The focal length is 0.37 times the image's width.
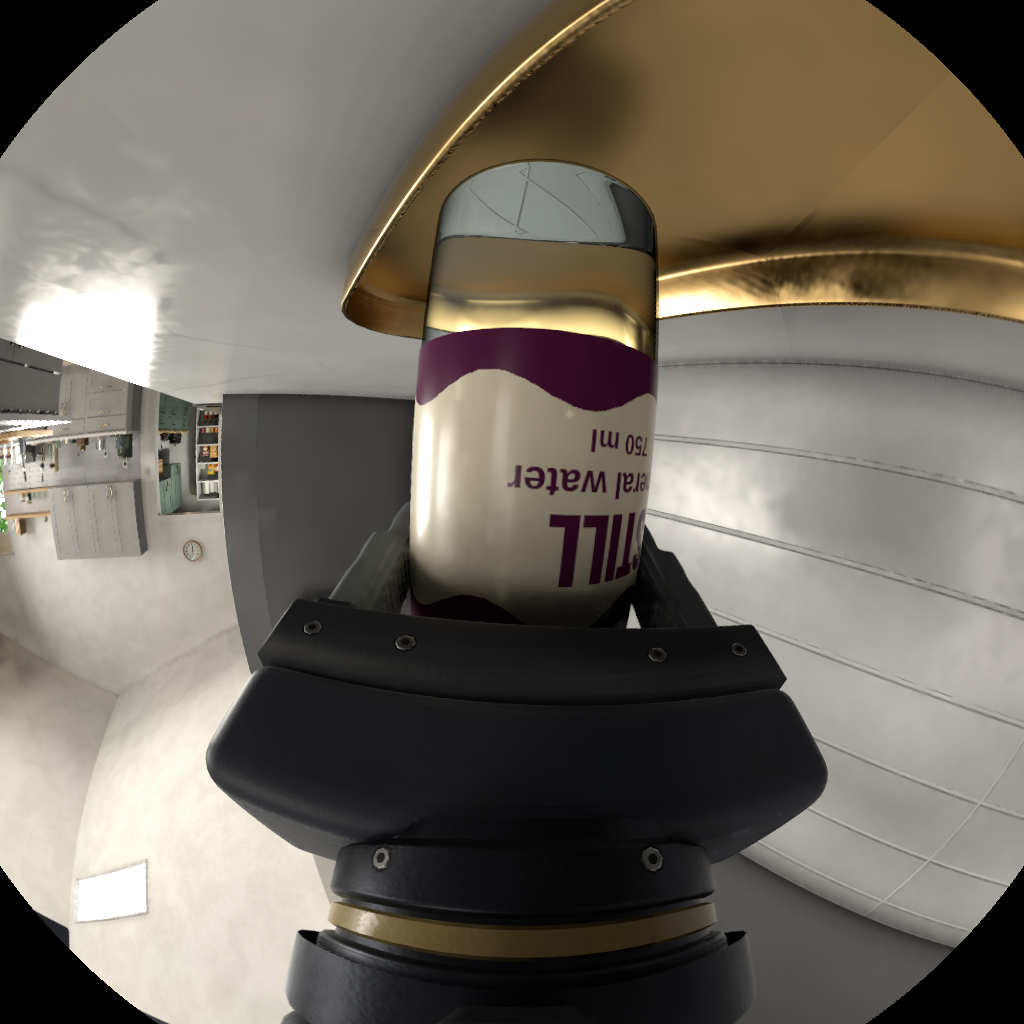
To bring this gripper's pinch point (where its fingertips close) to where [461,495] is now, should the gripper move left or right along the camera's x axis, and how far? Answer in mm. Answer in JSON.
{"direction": "left", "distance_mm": 18}

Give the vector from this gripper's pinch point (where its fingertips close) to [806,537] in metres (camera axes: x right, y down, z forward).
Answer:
(0.232, 0.013, 0.073)

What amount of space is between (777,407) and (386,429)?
0.843 metres

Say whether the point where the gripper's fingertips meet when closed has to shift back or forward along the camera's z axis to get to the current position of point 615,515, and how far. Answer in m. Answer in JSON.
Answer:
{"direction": "back", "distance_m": 0.063}

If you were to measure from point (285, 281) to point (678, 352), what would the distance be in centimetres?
31.3

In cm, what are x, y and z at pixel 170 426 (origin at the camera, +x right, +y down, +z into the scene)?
(-535.5, -134.1, 404.8)

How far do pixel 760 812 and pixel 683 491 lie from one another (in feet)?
1.095

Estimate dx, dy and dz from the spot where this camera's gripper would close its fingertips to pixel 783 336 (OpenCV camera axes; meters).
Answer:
(0.182, -0.129, 0.028)

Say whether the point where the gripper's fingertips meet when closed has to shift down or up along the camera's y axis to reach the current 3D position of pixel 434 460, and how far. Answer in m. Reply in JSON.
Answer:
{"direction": "up", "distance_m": 0.022}

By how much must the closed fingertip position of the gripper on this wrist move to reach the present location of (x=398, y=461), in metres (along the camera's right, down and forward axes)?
(-0.296, -0.137, 0.762)

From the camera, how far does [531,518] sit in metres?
0.095

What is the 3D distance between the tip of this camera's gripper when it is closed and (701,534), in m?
0.236

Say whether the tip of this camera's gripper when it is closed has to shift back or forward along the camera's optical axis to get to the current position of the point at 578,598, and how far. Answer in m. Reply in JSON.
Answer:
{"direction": "back", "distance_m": 0.062}

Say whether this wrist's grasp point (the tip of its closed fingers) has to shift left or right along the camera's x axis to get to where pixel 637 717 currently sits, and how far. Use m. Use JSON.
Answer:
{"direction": "right", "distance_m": 0.016}

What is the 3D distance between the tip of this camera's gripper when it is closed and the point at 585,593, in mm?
65

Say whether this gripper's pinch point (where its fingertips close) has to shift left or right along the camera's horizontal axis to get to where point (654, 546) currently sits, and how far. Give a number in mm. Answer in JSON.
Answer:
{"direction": "right", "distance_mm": 49}

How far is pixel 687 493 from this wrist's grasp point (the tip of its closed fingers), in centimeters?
23.7

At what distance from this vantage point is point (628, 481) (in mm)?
102

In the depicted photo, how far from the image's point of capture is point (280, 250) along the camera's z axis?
131 mm

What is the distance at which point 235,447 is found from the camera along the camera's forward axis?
0.685 m
